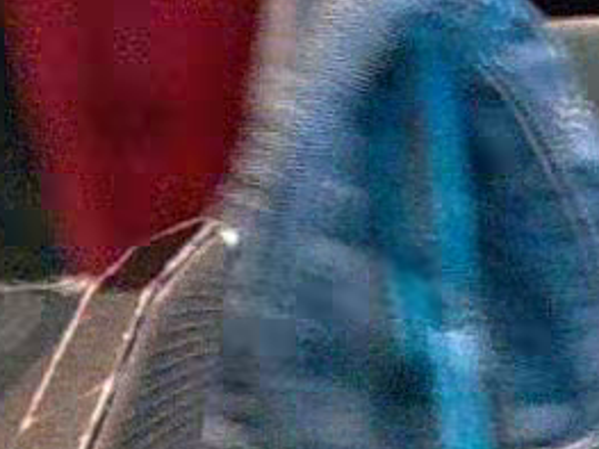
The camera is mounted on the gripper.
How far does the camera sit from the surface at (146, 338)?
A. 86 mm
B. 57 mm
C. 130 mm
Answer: A.
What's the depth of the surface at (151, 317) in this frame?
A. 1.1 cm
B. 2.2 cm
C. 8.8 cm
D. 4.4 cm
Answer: C.
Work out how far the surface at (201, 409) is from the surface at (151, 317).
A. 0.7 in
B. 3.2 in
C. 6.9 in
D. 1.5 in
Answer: A.
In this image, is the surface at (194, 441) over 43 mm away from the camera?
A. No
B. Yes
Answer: B.
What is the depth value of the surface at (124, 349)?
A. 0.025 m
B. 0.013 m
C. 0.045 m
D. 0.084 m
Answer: D.
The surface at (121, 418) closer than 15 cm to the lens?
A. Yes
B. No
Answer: A.
